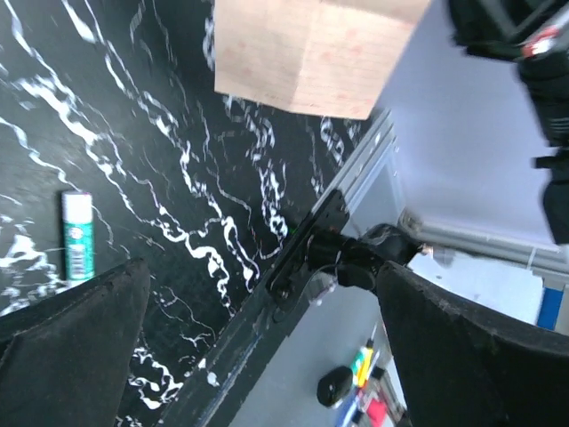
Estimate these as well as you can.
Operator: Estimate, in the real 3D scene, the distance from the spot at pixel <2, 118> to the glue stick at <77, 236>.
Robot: Going straight from the spot at pixel <2, 118> to the glue stick at <77, 236> covers 97 mm.
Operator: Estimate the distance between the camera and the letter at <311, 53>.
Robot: From the lens, the letter at <311, 53> is about 270 mm away.
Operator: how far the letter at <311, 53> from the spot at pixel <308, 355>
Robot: Measured in 3D, the distance from the letter at <311, 53> to the spot at pixel <308, 355> is 509 mm.
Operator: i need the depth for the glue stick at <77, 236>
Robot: The z-distance from the camera to the glue stick at <77, 236> is 292 mm.
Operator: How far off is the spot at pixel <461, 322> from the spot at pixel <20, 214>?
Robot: The spot at pixel <461, 322> lies at a distance from the spot at pixel <20, 214> of about 300 mm.
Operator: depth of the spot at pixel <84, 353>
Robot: From the viewpoint of this photo, the spot at pixel <84, 353> is 93 mm away.
